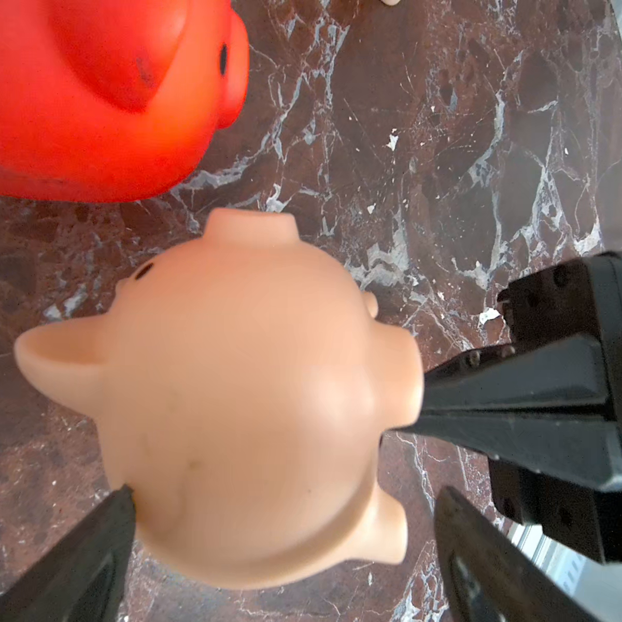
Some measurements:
Tell me the width of the peach-tan piggy bank at <239, 377> in the real world. Give it in centimeters. Return JSON.
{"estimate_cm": 8.4}
Estimate depth: the peach-tan piggy bank at <239, 377>. Give it in centimeters. Return JSON.
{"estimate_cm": 8.5}
